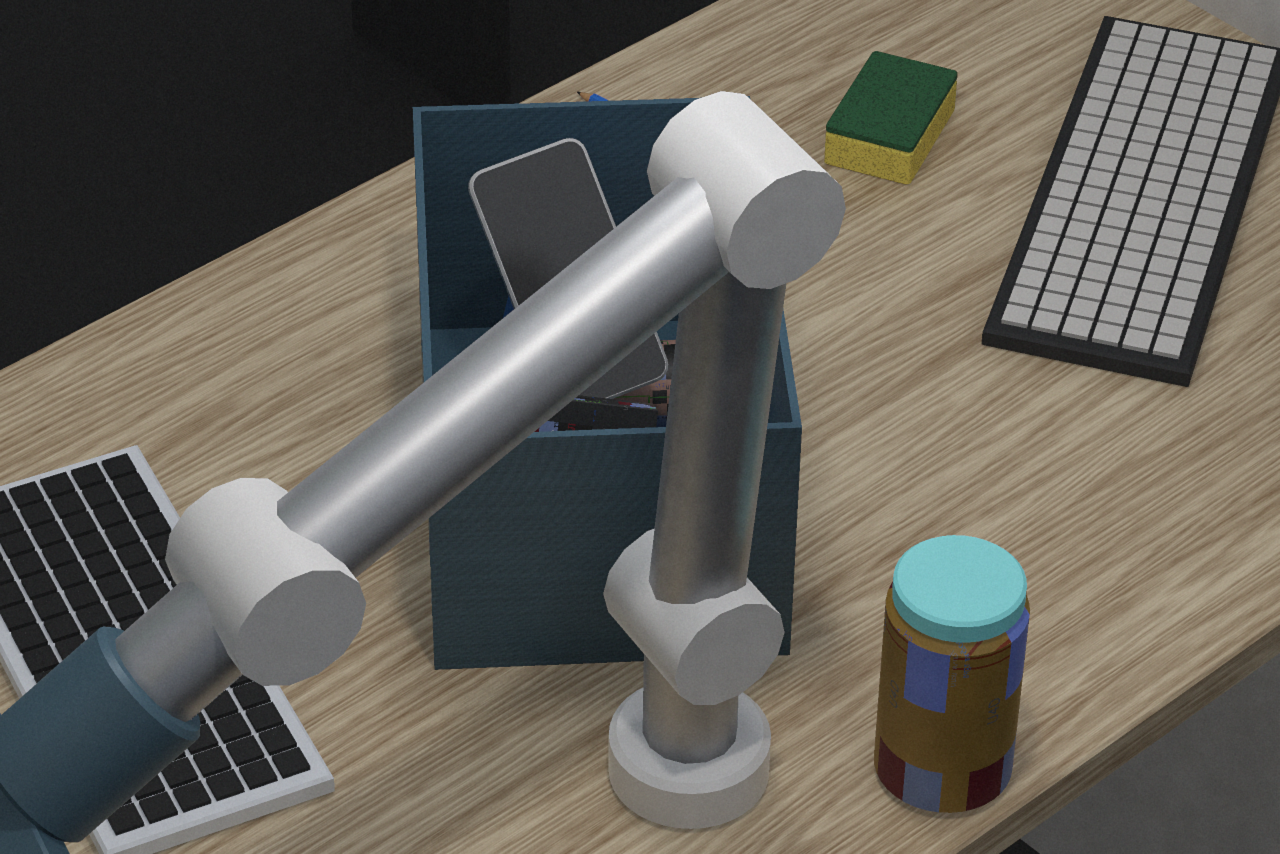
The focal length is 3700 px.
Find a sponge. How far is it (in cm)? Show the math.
Position in the image: (890, 117)
Edges: (839, 104), (941, 130)
Size in pixels = √((941 - 839)² + (130 - 104)²) = 105 px
Actual size ≈ 7.0 cm
Depth = focal length · actual size / size in pixels = 3700 · 7.0 / 105 = 246.7 cm
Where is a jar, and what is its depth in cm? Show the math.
Position in the image: (951, 674)
Edges: (935, 811), (965, 536)
Size in pixels = √((965 - 935)² + (811 - 536)²) = 277 px
Actual size ≈ 15.4 cm
Depth = focal length · actual size / size in pixels = 3700 · 15.4 / 277 = 205.7 cm
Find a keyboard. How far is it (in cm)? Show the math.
Position in the image: (1139, 203)
Edges: (1045, 169), (1237, 229)
Size in pixels = √((1237 - 1045)² + (229 - 169)²) = 201 px
Actual size ≈ 13.2 cm
Depth = focal length · actual size / size in pixels = 3700 · 13.2 / 201 = 243.0 cm
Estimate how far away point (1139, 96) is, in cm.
246.3
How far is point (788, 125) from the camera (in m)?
2.462
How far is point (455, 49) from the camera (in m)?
3.962
